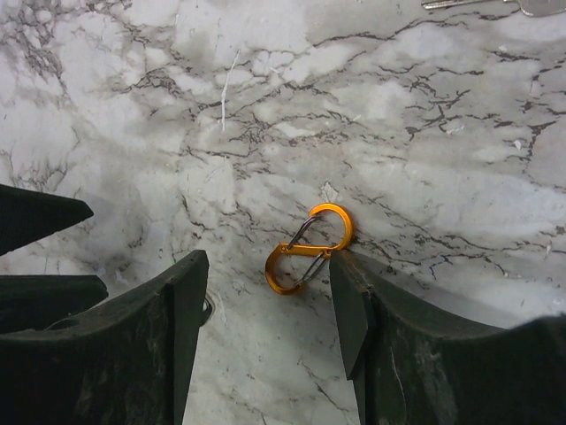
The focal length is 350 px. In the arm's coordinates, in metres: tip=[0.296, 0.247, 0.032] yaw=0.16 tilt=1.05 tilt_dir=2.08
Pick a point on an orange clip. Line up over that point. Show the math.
Orange clip: pixel (286, 248)
Going straight down, the gripper lands at: (290, 254)
Error right in the image ≈ -0.001 m
Error up in the image ≈ 0.003 m
Image right, in the arm's axes = (cos(yaw), sin(yaw)) = (cos(0.16), sin(0.16)) = (0.987, 0.159)
Image up, in the arm's axes = (-sin(yaw), cos(yaw)) = (-0.159, 0.987)
Move = error right × image right + error up × image up = -0.001 × (0.987, 0.159) + 0.003 × (-0.159, 0.987) = (-0.001, 0.003) m
Target = tip + move = (0.296, 0.247) + (-0.001, 0.003) = (0.295, 0.250) m
Distance to move = √((-0.001)² + 0.003²) = 0.003 m
Lined up before the move (within 0.02 m)? 0.003 < 0.02, so yes
